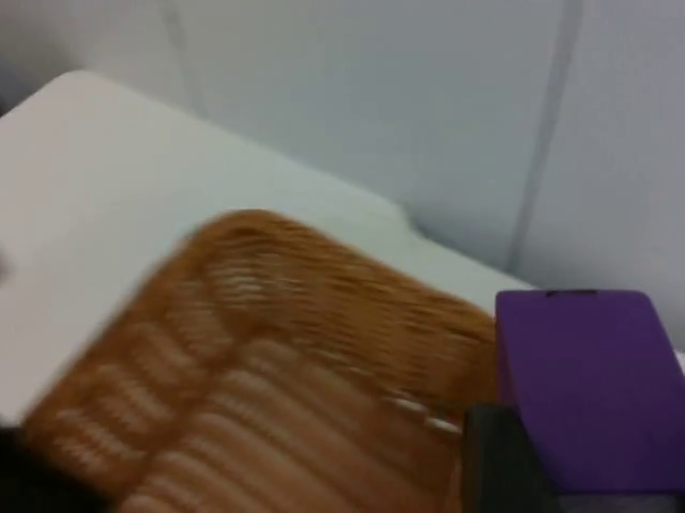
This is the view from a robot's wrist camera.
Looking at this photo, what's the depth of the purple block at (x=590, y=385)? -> approx. 11 cm
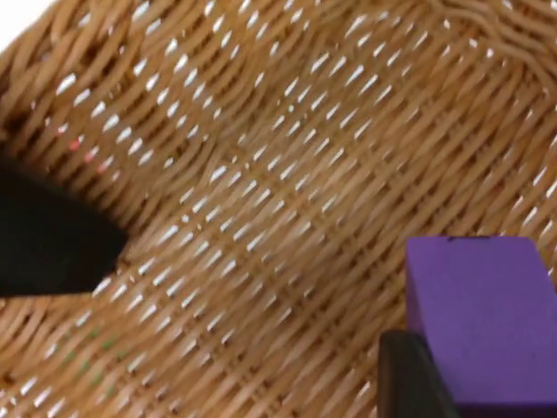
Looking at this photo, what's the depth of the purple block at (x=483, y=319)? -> approx. 11 cm
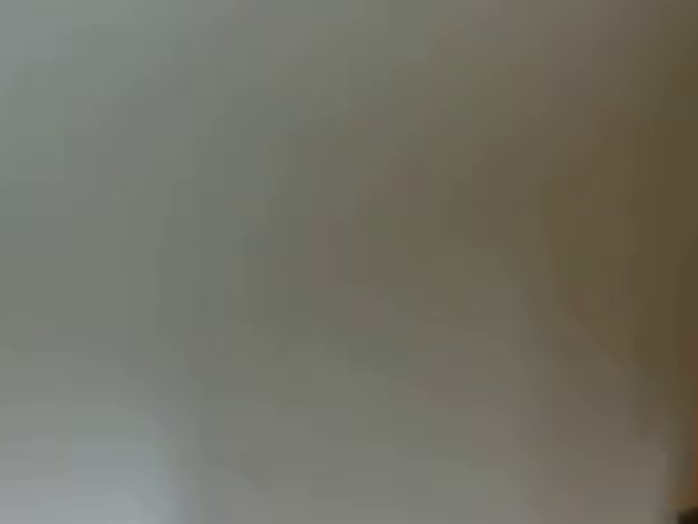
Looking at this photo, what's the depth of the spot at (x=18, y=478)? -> approx. 13 cm
